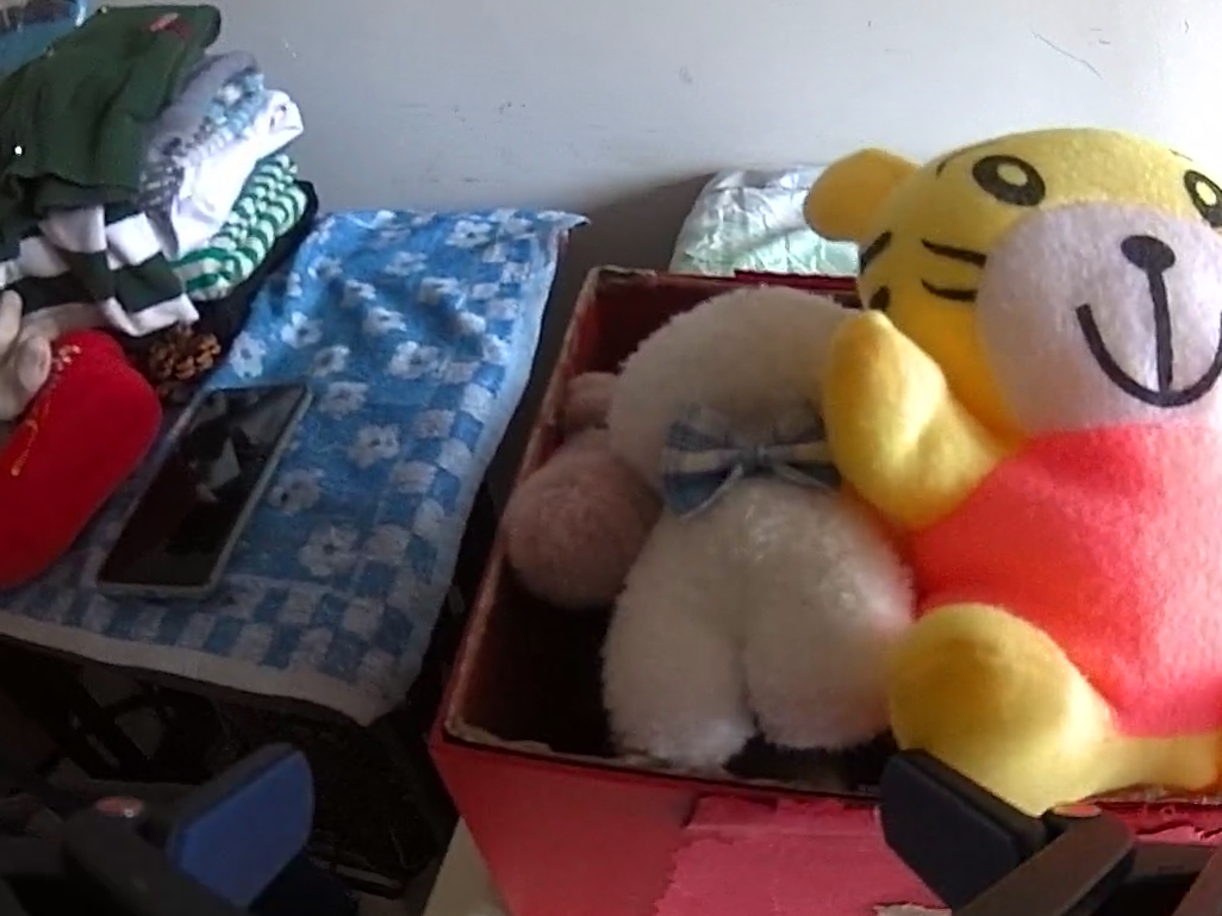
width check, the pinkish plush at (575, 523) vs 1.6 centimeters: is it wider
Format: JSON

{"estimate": true}

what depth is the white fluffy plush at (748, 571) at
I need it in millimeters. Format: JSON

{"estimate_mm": 181}

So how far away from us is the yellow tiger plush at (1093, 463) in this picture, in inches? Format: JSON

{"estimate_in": 6.3}

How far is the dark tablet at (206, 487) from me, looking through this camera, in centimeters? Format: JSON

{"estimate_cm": 45.0}

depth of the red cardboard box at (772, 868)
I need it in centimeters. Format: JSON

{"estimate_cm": 19.7}

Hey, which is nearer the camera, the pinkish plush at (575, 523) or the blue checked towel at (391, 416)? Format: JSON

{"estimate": "pinkish plush"}

